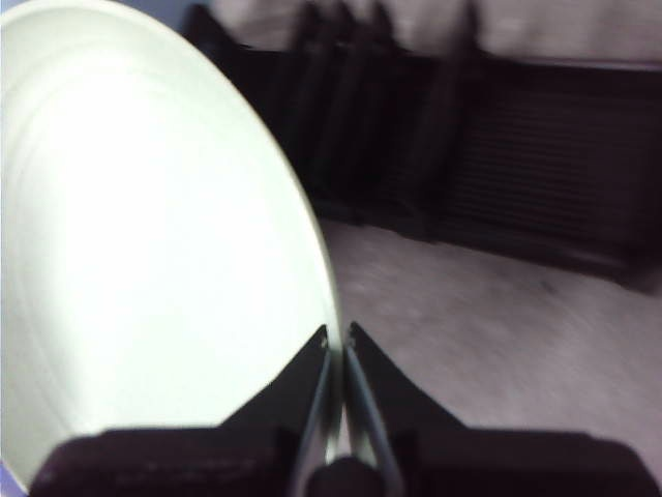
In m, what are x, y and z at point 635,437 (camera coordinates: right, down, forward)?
(0.143, 0.092, 0.225)

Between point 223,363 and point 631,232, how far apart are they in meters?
0.206

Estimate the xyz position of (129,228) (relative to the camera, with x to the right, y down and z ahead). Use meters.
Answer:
(-0.076, -0.007, 0.169)

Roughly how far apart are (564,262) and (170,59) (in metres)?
0.209

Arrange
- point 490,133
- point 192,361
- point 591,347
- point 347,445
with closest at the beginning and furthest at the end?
point 192,361, point 591,347, point 347,445, point 490,133

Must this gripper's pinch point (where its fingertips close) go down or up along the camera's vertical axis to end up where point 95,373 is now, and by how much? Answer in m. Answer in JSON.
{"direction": "down", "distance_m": 0.026}

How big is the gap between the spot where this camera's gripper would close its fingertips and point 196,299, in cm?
5.8

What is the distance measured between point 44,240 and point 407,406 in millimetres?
167

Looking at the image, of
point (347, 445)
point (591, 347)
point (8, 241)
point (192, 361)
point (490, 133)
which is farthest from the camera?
point (490, 133)

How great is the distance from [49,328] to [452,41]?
221 mm

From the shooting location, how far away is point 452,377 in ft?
0.882

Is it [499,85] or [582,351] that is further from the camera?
[499,85]

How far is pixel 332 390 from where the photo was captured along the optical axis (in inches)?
4.46

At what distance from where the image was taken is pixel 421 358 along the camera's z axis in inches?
10.96

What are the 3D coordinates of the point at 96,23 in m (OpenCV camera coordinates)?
(-0.071, -0.065, 0.136)

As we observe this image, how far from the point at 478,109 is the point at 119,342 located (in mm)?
235

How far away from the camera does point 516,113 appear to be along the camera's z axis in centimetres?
27.7

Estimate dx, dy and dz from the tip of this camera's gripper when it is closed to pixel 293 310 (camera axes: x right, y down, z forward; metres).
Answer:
(-0.014, -0.007, 0.006)

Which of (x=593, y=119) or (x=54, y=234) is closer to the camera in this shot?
(x=54, y=234)

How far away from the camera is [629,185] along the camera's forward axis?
0.792 feet

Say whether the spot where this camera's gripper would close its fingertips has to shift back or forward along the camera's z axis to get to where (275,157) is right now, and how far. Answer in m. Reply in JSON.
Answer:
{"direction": "back", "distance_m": 0.018}

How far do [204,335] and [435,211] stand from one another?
155mm

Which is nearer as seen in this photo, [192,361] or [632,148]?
[192,361]

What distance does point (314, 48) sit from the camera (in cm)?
26.7

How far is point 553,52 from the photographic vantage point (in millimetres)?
280

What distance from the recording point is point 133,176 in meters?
0.162

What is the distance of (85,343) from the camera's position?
19.1 centimetres
